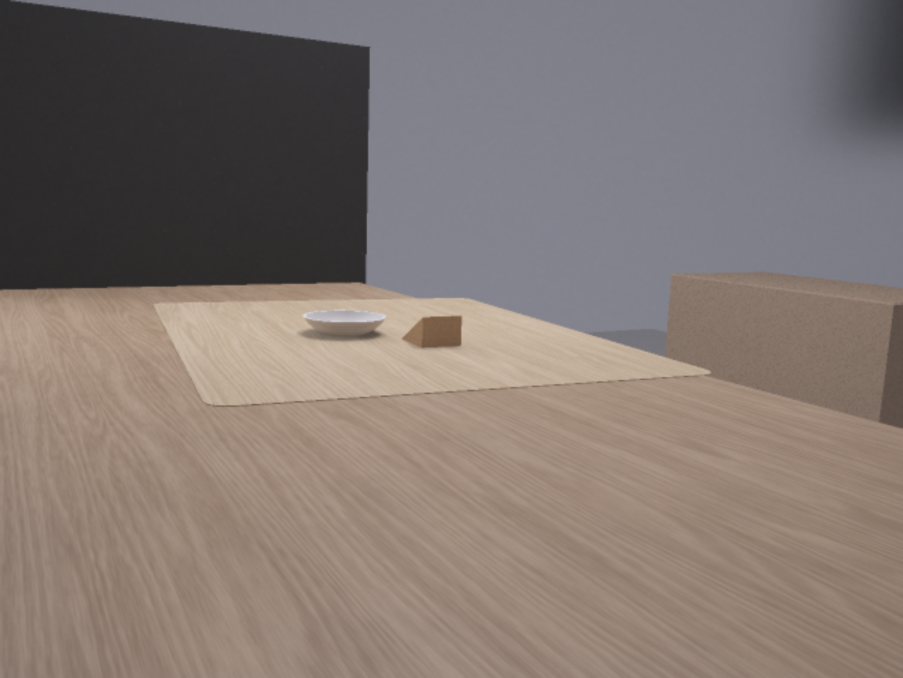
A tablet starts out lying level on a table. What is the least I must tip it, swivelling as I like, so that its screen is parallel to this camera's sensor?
80 deg
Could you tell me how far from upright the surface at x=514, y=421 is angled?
90 deg
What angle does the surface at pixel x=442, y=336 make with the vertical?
0 deg
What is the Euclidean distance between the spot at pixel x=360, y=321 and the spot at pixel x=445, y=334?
127 mm
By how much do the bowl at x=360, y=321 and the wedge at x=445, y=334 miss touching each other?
28 mm
